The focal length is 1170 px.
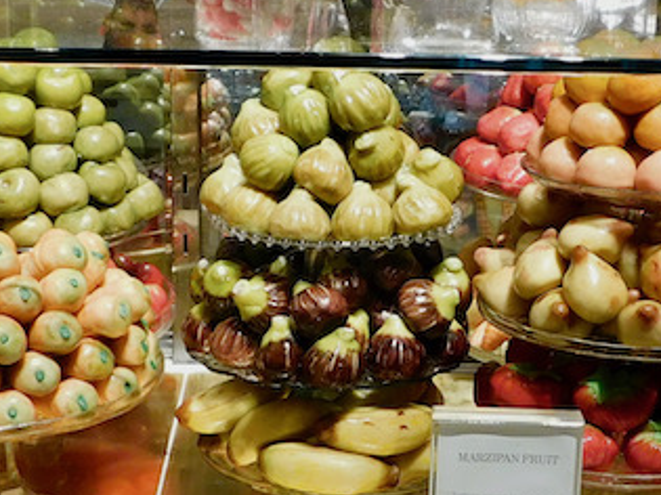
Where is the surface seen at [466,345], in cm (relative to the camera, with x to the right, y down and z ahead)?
(17, 12, 146)

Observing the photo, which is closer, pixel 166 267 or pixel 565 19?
pixel 565 19

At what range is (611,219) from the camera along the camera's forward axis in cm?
142

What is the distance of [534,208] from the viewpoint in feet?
4.86

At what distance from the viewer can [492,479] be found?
49.3 inches

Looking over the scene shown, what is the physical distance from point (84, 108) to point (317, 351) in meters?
0.67

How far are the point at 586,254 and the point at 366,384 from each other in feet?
1.00

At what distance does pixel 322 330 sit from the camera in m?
1.43

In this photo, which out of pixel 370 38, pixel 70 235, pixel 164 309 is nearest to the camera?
pixel 370 38

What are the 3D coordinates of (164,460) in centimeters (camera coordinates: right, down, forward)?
(-23, 29, 166)

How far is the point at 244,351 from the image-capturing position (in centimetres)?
144

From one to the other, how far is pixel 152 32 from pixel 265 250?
1.13 feet

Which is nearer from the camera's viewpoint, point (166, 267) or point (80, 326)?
point (80, 326)

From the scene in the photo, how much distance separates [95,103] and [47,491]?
0.61 m

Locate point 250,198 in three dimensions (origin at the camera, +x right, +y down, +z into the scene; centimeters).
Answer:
(-10, -6, 148)

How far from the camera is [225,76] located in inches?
70.2

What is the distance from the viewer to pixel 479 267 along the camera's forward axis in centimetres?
158

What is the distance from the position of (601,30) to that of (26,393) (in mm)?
807

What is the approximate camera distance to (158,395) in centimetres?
181

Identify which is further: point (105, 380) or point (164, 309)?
point (164, 309)

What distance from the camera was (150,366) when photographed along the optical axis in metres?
1.49

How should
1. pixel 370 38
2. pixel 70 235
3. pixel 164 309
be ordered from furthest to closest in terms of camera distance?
pixel 164 309 > pixel 70 235 > pixel 370 38

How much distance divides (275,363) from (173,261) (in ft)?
1.95
